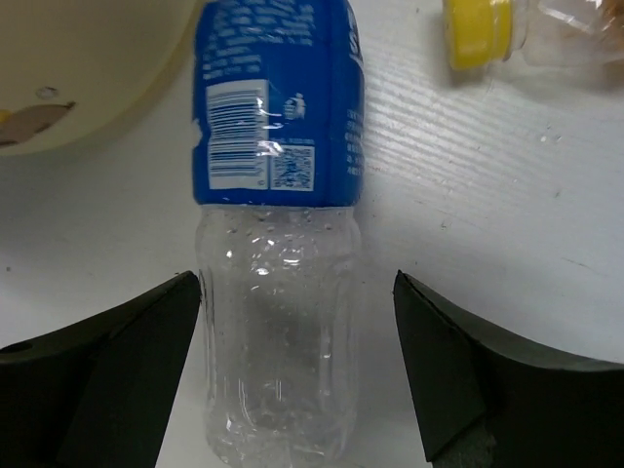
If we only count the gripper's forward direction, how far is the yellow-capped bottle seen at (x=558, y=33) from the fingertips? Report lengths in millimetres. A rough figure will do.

The yellow-capped bottle seen at (x=558, y=33): 64 mm.

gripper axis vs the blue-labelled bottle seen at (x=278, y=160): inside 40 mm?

No

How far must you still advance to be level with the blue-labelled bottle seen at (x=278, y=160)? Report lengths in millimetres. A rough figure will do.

10 mm.

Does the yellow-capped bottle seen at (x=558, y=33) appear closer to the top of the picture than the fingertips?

Yes.

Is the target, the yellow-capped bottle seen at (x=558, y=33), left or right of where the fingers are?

Right, that's it.

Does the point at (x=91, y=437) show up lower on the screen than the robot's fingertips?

Yes.

